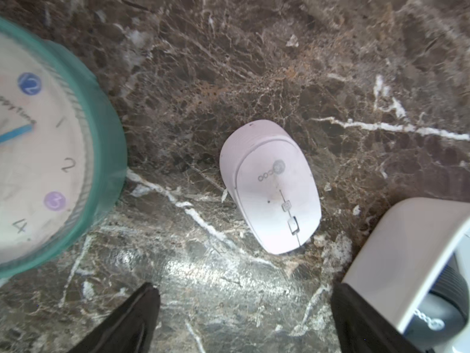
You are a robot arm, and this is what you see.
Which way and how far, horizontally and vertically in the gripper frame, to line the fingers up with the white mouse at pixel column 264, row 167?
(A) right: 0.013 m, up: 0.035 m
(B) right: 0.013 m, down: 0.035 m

(A) right: 0.013 m, up: 0.035 m

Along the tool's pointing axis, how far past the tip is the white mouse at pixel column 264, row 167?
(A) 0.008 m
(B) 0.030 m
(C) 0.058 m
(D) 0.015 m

(C) 0.058 m

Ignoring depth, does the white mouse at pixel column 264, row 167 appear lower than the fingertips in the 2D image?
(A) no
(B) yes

(A) no

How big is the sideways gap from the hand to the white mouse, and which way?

right: 0.013 m

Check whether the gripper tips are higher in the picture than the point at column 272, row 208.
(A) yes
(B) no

(B) no

